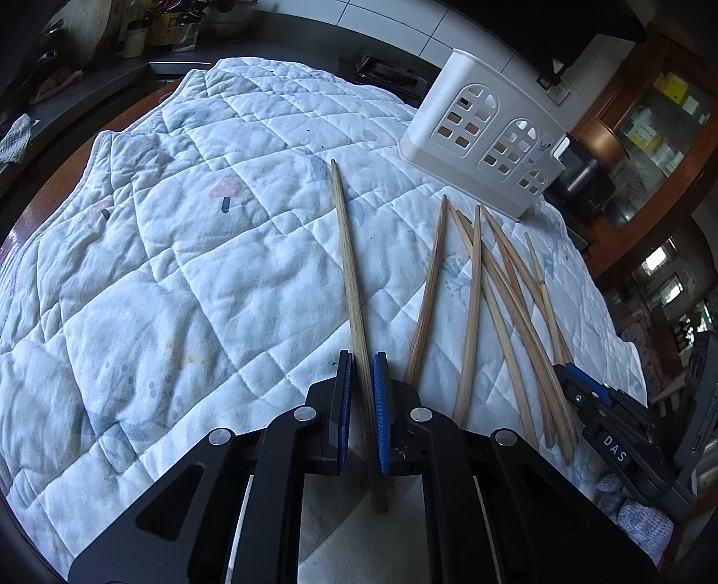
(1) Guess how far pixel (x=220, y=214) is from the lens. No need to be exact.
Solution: 142 millimetres.
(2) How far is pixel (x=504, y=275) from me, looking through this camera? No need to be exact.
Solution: Somewhere near 213 millimetres.
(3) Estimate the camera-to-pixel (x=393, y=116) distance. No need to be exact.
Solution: 367 millimetres.
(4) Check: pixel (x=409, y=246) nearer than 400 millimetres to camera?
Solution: Yes
